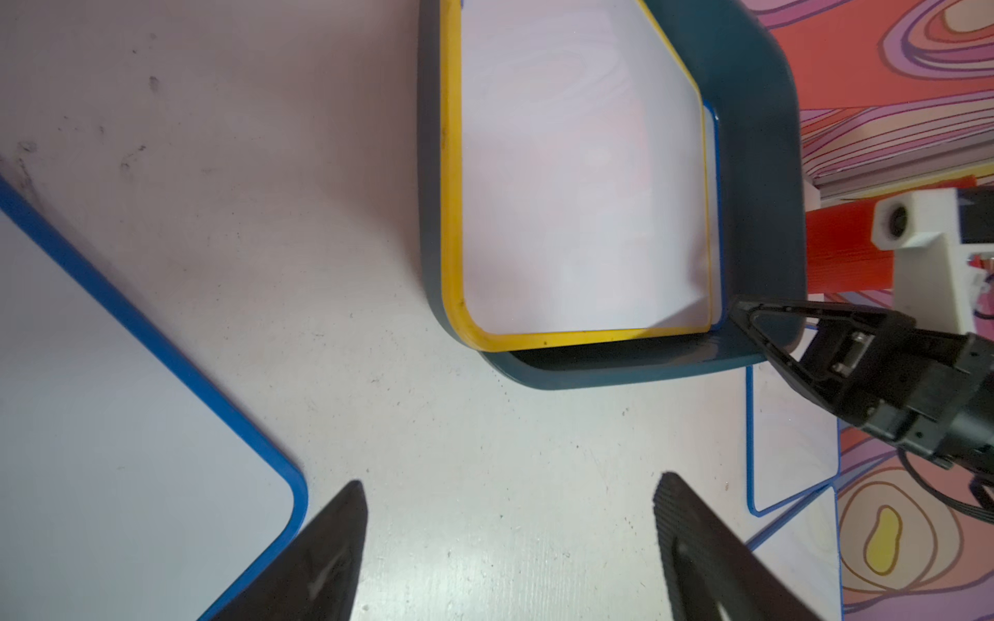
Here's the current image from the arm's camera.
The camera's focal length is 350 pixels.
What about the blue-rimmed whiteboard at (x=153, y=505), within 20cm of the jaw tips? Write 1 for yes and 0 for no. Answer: 1
